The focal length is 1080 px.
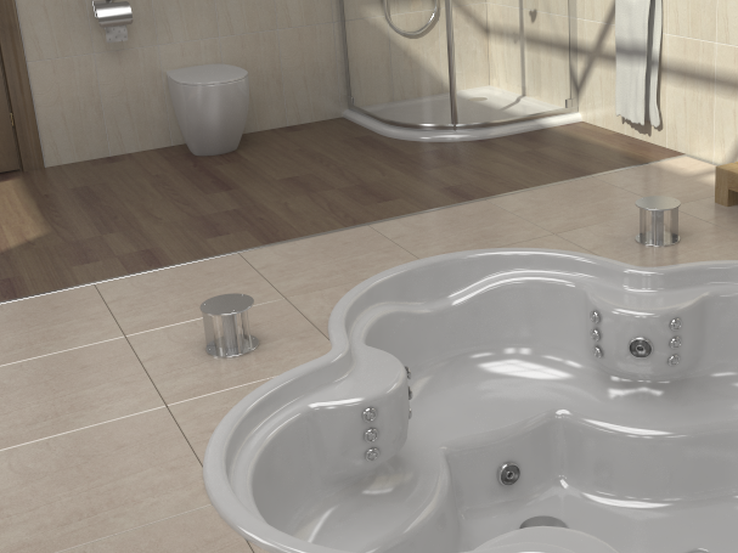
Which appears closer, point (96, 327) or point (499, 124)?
point (96, 327)

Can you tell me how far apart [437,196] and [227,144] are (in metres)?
1.29

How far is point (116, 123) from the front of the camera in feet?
17.1

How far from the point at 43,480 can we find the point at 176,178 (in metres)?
2.47

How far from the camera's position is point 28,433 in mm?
2720

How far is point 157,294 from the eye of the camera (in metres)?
3.51

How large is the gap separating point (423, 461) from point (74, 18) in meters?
2.92

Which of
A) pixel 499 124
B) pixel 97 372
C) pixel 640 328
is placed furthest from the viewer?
pixel 499 124

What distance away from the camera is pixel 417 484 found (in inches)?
121

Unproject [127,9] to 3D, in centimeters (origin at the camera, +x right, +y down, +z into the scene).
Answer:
(-111, -122, 493)

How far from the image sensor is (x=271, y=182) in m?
4.62

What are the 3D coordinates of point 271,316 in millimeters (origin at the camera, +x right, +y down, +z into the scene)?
(-291, 119, 3274)

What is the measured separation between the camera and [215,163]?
4989 mm

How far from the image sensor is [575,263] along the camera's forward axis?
11.5 feet

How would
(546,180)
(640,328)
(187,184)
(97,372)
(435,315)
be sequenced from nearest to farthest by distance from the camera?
(97,372)
(640,328)
(435,315)
(546,180)
(187,184)

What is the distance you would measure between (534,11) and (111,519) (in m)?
3.42

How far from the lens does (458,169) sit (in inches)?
181

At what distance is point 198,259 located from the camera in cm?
379

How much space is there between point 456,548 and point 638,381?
0.80 metres

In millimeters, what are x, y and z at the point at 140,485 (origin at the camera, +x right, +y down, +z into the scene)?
(-505, 462, 2451)

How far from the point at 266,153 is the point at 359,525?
255cm

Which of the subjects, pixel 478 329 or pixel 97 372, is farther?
pixel 478 329

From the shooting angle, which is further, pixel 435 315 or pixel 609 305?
pixel 435 315
